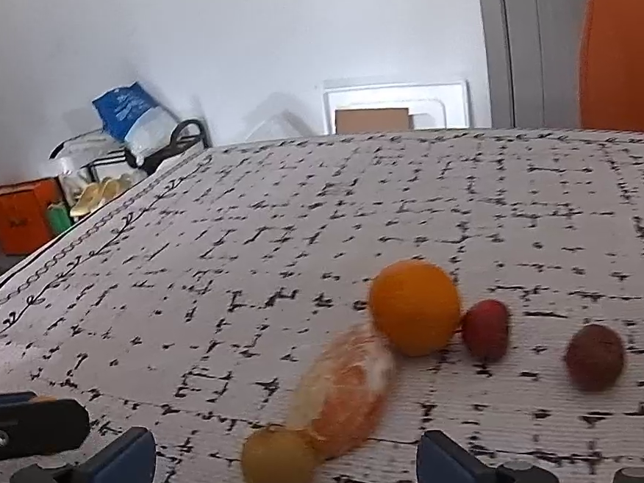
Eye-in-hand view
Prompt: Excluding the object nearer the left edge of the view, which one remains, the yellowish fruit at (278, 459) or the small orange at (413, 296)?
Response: The small orange

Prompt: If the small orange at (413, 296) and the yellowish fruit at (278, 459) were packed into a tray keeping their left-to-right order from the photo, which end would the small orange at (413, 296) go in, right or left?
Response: Right

